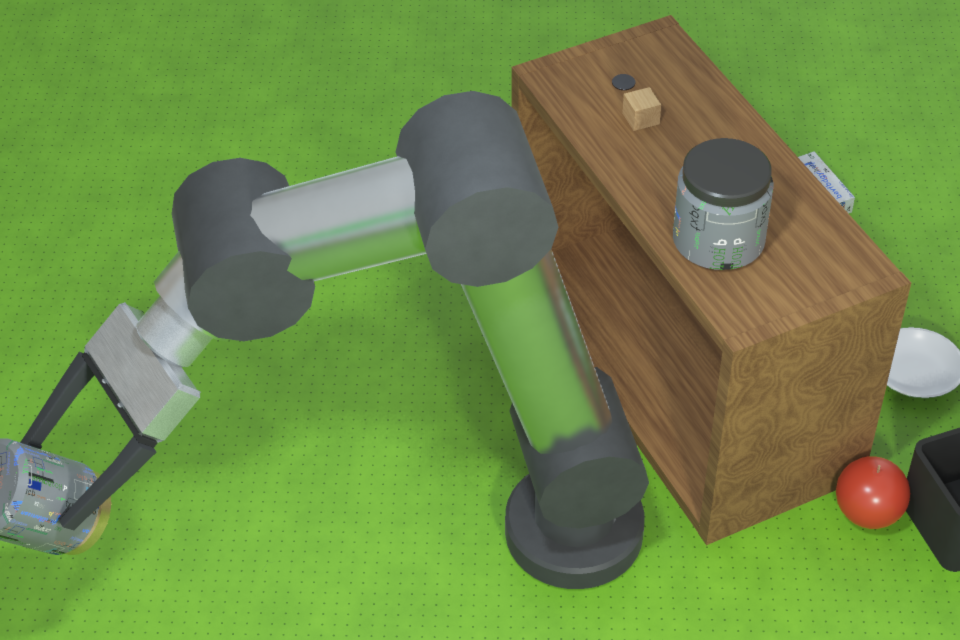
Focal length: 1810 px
For this image, is the jar at (44, 500) less than 3 m away from the camera?
=> Yes.
Camera distance of the block at (641, 109)?
=> 1.8 m.
For the log: distance between the coin at (623, 82) and the jar at (44, 500)?
=> 0.7 m.
Between the surface at (806, 78) and the block at (641, 109), how far is it?
=> 0.6 m.
Give me the range from the camera to the surface at (535, 168).
=> 1.4 m.
Can you estimate how far the surface at (535, 168) is from the surface at (684, 407)?
=> 0.6 m.
Distance from the surface at (434, 200) to the surface at (584, 307)?
=> 0.7 m.
Need to know the nearer one: the surface at (612, 214) or the surface at (595, 447).
=> The surface at (595, 447).
